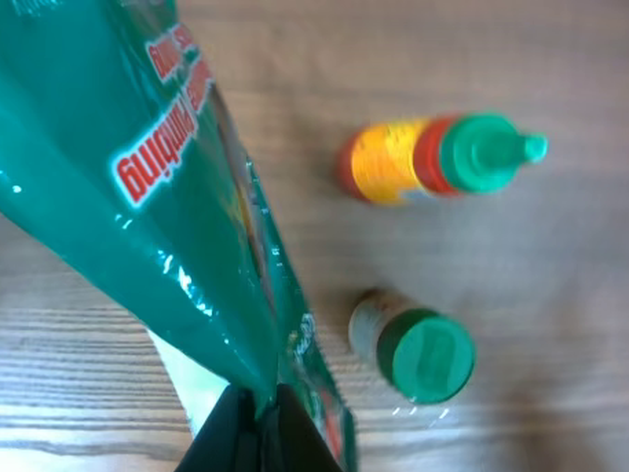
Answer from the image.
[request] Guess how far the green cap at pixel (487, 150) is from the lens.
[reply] 21.5 centimetres
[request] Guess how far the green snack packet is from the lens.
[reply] 7.2 centimetres
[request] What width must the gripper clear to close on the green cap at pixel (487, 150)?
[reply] 4.7 centimetres
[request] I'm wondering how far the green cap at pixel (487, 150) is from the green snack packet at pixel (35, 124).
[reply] 20.7 centimetres
